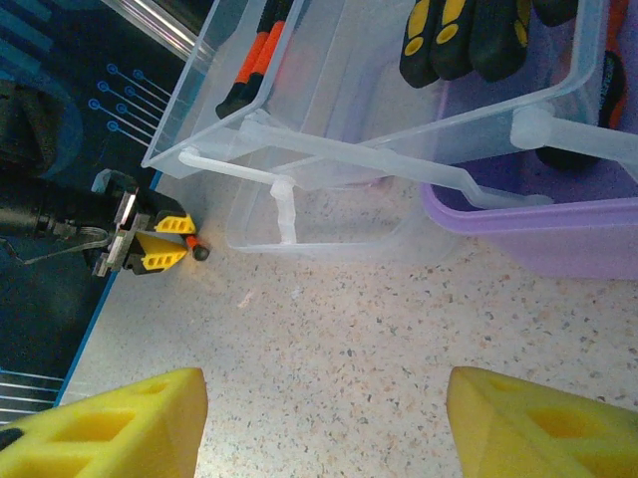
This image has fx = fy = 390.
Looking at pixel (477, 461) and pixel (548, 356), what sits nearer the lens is pixel (477, 461).
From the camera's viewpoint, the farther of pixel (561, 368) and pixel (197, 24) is pixel (197, 24).
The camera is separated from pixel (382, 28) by 13 inches.
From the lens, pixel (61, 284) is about 25 inches away.
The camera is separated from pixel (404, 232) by 7 inches.
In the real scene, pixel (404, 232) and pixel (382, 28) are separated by 10 inches, point to point.
